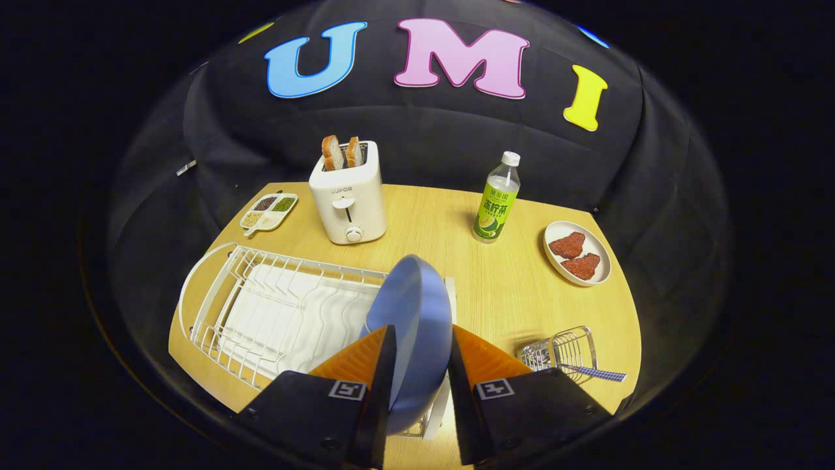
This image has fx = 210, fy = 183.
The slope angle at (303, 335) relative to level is 1 degree.
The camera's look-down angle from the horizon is 49 degrees.
